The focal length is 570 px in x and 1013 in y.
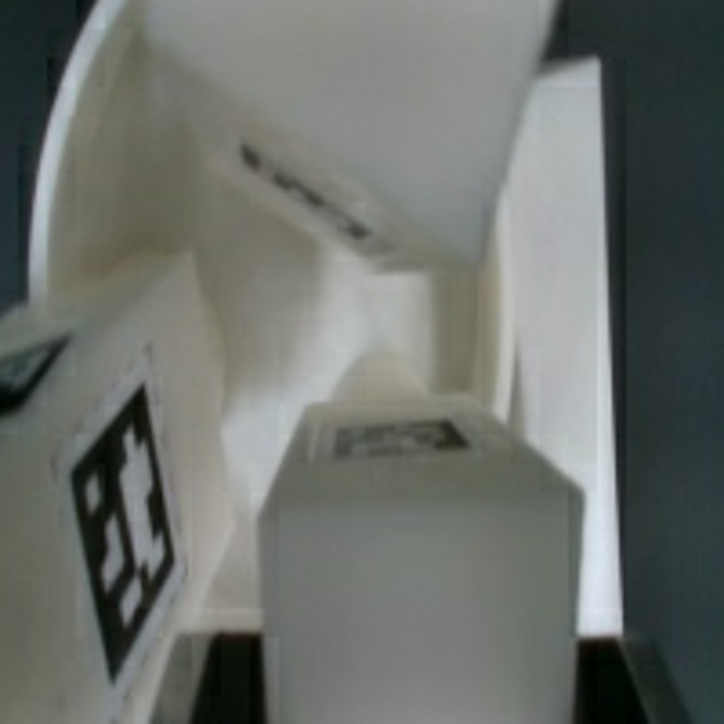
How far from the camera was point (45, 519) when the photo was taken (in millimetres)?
80

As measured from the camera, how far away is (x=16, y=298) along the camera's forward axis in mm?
148

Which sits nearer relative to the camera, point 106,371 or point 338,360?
point 106,371

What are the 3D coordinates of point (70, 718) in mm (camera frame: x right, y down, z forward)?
(-41, 29, 82)

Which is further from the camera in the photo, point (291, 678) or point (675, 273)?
point (675, 273)

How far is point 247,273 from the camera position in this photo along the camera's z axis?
0.148 metres

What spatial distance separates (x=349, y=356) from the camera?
153 millimetres

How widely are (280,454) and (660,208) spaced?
0.366ft

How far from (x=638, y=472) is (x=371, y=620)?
133 mm

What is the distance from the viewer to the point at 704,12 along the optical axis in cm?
15.1

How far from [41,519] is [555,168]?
0.102 metres

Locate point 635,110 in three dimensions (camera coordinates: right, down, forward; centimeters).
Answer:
(7.3, -3.8, 15.3)

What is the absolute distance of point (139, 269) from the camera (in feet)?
0.426

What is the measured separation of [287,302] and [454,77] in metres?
0.096

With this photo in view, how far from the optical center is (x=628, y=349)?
16.3 centimetres

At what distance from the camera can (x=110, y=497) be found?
0.308 ft

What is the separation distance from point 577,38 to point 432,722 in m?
0.119

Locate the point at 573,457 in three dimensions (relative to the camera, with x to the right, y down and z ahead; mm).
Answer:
(50, 13, 133)

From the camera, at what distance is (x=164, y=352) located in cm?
11.2

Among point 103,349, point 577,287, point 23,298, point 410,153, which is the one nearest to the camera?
point 410,153

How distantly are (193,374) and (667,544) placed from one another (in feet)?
0.467

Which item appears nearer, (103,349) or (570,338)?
(103,349)

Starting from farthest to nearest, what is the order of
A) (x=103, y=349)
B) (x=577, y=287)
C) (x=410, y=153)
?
1. (x=577, y=287)
2. (x=103, y=349)
3. (x=410, y=153)
